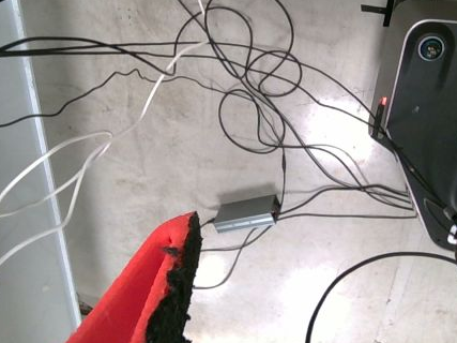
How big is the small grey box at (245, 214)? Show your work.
Real size ≈ 22.6 cm
Opposite edges: (214, 220), (280, 208)
Size in the image = √((280 − 214)² + (220 − 208)²) = 67 px
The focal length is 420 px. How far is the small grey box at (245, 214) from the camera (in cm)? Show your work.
Distance = focal length × real size ÷ size in the image = 420 × 22.6 ÷ 67 = 141.7 cm
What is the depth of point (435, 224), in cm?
98.0
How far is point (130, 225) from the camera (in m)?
1.628
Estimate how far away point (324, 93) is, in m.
1.244
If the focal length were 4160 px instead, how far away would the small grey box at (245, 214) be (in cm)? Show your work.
Distance = focal length × real size ÷ size in the image = 4160 × 22.6 ÷ 67 = 1403.2 cm
